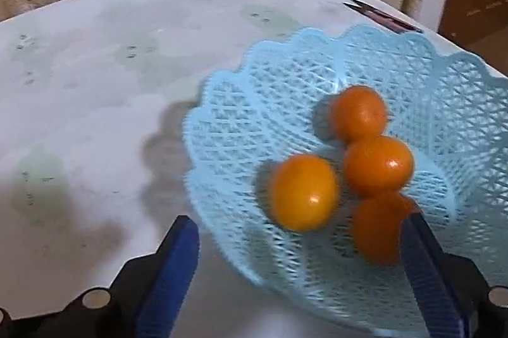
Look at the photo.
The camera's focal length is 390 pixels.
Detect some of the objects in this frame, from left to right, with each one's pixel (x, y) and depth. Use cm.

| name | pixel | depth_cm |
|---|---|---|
| orange fruit | [303, 189] | 19.5 |
| orange fruit | [357, 112] | 24.1 |
| orange fruit | [374, 165] | 21.1 |
| orange fruit | [377, 220] | 18.1 |

